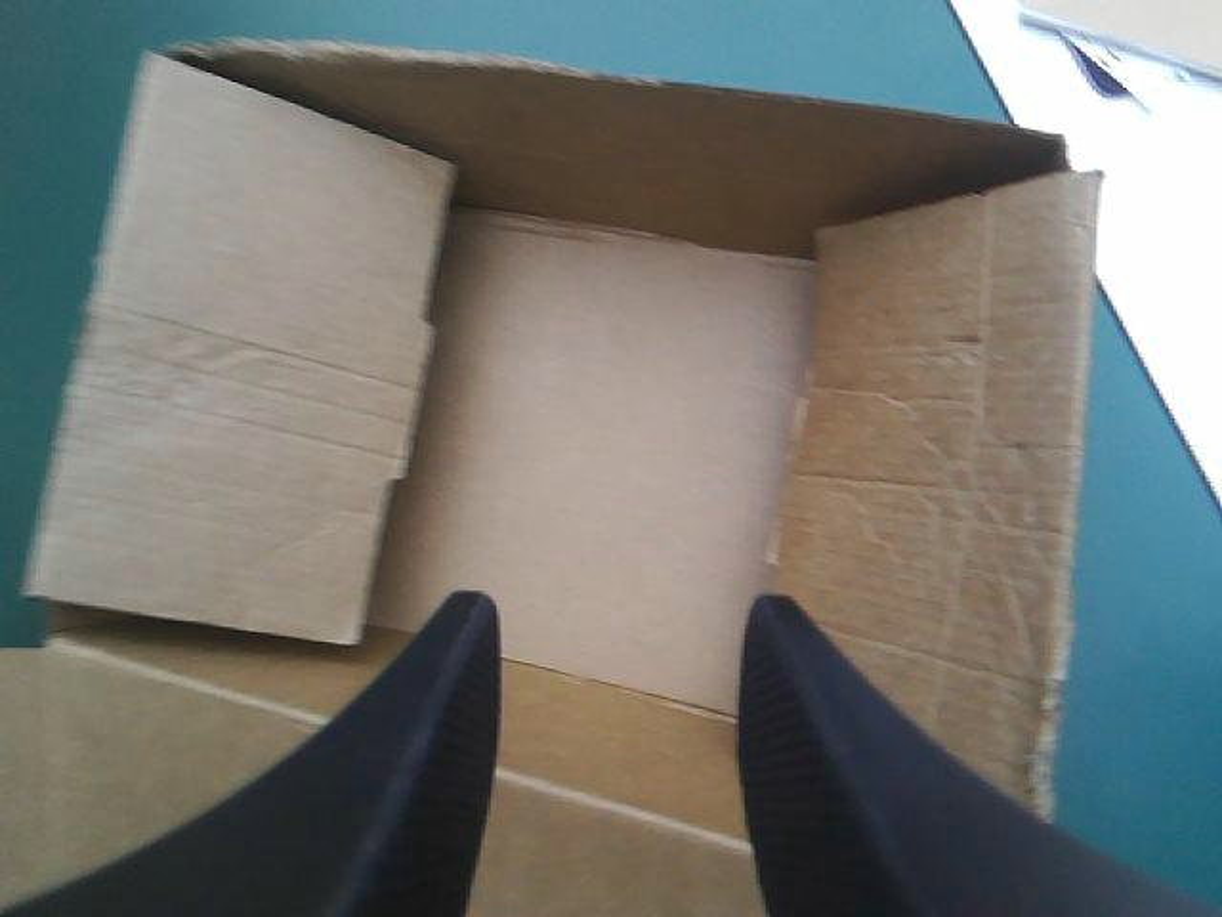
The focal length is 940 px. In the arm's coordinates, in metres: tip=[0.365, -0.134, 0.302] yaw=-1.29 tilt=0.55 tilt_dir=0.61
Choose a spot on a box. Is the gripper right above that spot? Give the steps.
Box: pixel (625, 358)
Where the gripper would land: (732, 599)
Error right in the picture ≈ -0.042 m
Error up in the picture ≈ 0.092 m
Picture right, in the arm's axes = (cos(yaw), sin(yaw)) = (cos(-1.29), sin(-1.29)) = (0.277, -0.961)
Picture up, in the arm's axes = (-sin(yaw), cos(yaw)) = (0.961, 0.277)
Move = error right × picture right + error up × picture up = -0.042 × (0.277, -0.961) + 0.092 × (0.961, 0.277) = (0.077, 0.066) m
Goal = tip + move = (0.365, -0.134) + (0.077, 0.066) = (0.442, -0.068) m
Length of the move = √(0.077² + 0.066²) = 0.101 m
Lined up (within 0.02 m)? 0.101 ≥ 0.02, so no
